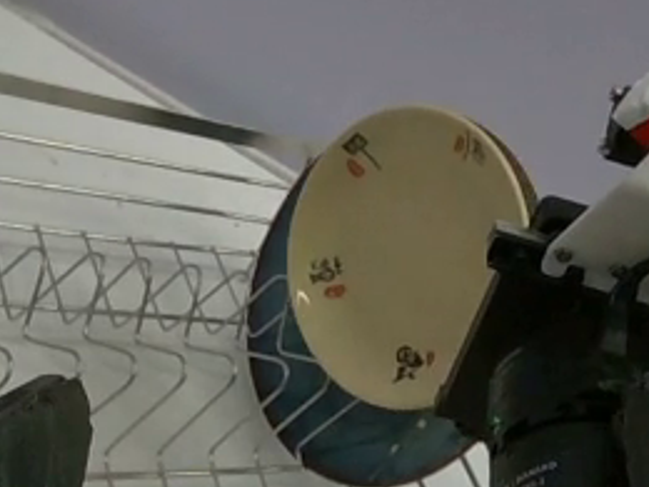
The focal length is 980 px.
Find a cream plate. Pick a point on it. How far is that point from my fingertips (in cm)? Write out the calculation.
Where the fingertips would meet: pixel (355, 395), depth ≈ 14.9 cm
Cream plate: pixel (400, 250), depth ≈ 51.1 cm
Ahead = object depth - fingertip depth = 51.1 - 14.9 = 36.2 cm
Right of the fingertips ≈ 0.9 cm
Down from the fingertips ≈ -3.6 cm
Total distance = √(ahead² + right² + down²) = √(36.2² + 0.9² + (-3.6)²) = 36.4 cm
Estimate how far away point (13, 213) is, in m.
0.592
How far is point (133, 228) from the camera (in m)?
0.647
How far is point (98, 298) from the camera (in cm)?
58.5
